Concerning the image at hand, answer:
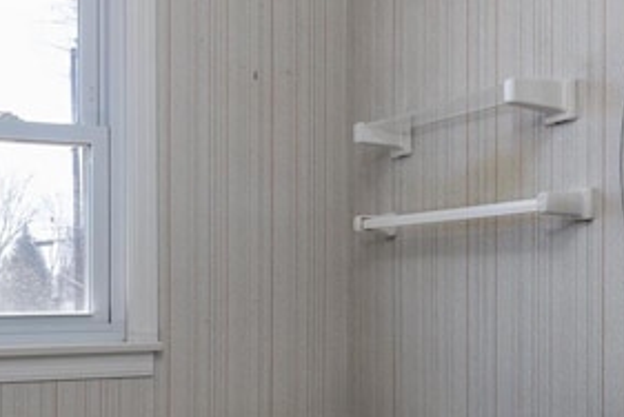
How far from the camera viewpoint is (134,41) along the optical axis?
2.08m

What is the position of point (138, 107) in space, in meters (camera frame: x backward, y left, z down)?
(-2.06, 0.43, -0.25)

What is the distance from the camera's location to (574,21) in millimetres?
1674

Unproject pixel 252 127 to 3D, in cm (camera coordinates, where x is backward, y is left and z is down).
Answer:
(-223, 16, -21)

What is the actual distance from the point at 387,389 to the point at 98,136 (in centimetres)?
97

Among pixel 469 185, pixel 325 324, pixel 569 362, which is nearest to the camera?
pixel 569 362

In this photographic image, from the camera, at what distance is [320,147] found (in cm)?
233

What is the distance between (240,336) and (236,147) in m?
0.49

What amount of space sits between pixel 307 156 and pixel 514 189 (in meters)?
0.68

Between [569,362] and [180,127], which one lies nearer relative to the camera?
[569,362]

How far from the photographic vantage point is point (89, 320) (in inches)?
79.4

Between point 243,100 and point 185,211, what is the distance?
1.11 feet

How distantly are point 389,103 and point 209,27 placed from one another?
50cm

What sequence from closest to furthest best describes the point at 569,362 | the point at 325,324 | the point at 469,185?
the point at 569,362 < the point at 469,185 < the point at 325,324

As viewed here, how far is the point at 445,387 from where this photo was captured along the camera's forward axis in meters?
1.94

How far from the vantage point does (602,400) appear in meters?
1.55

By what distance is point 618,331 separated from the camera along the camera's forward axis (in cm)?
153

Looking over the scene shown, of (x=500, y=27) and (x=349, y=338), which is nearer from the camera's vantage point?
(x=500, y=27)

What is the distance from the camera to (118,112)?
2078mm

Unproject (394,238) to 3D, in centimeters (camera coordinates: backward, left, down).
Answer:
(-215, -20, 8)

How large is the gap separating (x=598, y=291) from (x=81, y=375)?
115 centimetres

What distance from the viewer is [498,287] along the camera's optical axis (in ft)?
5.90

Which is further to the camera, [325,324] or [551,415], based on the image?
[325,324]
